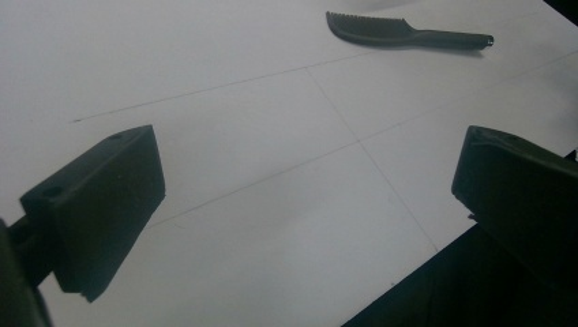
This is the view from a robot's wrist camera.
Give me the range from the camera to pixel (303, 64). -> 29.2 centimetres
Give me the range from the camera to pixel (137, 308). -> 15.8 centimetres
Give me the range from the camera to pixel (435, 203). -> 24.8 centimetres
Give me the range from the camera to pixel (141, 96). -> 22.7 centimetres
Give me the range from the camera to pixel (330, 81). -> 29.0 centimetres
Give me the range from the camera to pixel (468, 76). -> 35.5 centimetres
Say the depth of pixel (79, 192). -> 5.8 centimetres
